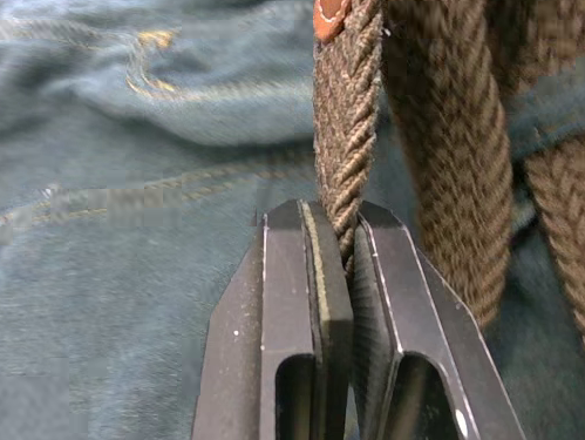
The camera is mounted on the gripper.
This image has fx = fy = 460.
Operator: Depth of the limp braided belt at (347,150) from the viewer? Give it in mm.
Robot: About 77 millimetres.
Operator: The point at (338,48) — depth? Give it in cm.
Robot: About 8.5 centimetres.
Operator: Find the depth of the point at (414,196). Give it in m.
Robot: About 0.120 metres.
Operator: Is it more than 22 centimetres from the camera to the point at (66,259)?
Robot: No.
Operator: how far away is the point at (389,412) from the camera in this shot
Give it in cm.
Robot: About 6.3 centimetres.
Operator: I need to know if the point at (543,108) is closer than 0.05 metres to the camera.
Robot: No.
